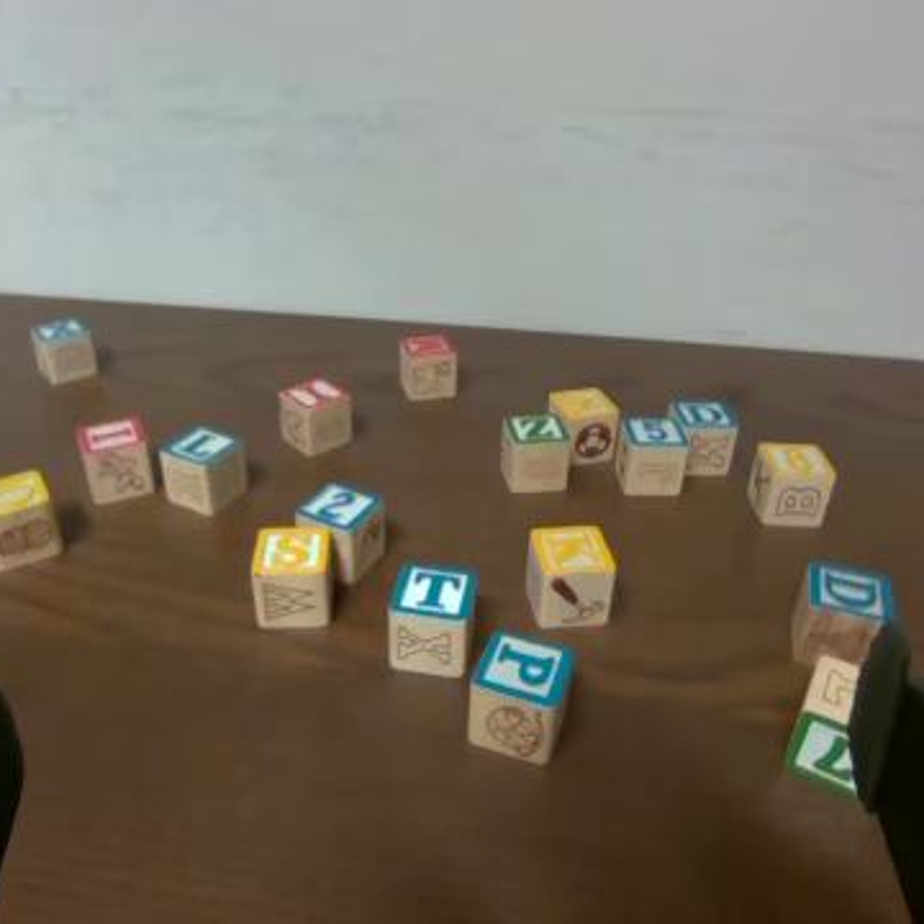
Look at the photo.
Input: If the picture were flipped upside down, would the yellow-faced cube at (789, 488) be above the block at (522, 676)? Return JSON.
Output: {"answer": "no"}
Input: If we keep only the pixel columns to the left of the yellow-faced cube at (789, 488)'s center, is the block at (522, 676)'s center kept? Return JSON.
Output: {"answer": "yes"}
